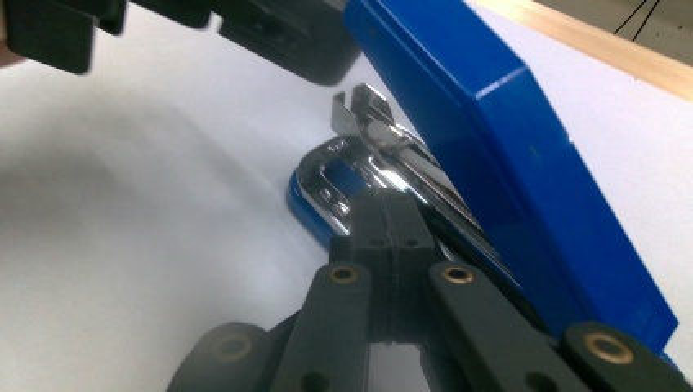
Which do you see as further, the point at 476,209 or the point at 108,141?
the point at 108,141

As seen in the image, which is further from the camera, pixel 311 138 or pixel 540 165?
pixel 311 138

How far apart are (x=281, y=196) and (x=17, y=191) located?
0.102m

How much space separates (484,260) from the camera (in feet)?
0.314

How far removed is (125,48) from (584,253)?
0.237m

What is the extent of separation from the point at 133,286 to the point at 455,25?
0.122m

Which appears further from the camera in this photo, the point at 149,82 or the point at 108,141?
the point at 149,82

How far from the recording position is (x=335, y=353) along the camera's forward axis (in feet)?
0.147

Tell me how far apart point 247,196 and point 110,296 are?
56 millimetres

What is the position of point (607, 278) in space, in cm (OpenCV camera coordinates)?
(5.8, 1.8, 7.8)

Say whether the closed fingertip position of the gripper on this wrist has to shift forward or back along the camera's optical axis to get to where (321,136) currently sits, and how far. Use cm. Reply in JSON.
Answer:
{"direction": "forward", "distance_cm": 5.2}

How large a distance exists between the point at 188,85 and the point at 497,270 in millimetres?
169

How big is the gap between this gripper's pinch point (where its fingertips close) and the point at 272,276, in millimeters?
41

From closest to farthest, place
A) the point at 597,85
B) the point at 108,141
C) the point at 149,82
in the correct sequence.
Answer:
the point at 108,141, the point at 149,82, the point at 597,85

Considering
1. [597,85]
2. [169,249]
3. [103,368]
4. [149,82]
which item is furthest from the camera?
[597,85]

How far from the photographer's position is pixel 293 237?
0.429 ft

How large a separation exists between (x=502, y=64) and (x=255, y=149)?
0.359ft

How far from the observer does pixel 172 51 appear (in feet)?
0.658

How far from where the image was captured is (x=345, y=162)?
0.128 metres

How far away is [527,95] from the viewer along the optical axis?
0.250ft

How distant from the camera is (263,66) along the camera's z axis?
197mm

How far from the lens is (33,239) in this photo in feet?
0.409

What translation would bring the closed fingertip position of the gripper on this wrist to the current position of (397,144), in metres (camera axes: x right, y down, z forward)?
(0.008, -0.023, 0.002)

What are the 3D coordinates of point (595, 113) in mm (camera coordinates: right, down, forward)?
(133, -43, 187)

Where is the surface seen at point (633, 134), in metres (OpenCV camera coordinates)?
(0.145, -0.031, 0.178)

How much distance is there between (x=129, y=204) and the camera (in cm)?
13.6

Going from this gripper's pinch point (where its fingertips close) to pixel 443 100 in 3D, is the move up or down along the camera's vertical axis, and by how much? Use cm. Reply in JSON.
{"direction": "up", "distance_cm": 2.8}
